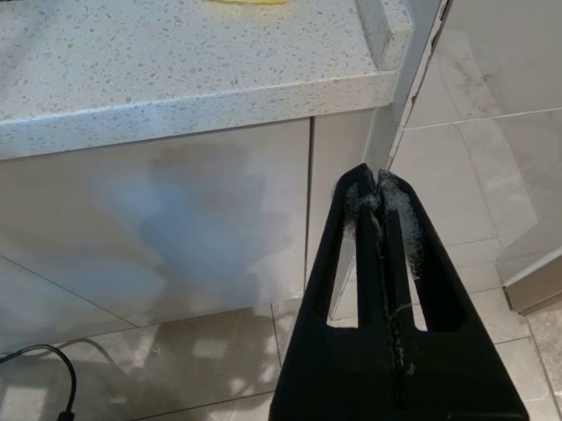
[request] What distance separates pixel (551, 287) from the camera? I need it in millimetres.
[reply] That's 769 millimetres.
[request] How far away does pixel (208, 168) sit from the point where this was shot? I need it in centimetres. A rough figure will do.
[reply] 42 centimetres.
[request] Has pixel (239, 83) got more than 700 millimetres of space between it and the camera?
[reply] No
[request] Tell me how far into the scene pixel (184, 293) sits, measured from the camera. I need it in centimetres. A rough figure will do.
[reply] Roughly 79 centimetres from the viewpoint.
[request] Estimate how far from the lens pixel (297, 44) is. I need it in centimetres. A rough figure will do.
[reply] It's about 31 centimetres away.
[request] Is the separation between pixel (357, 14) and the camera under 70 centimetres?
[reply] Yes
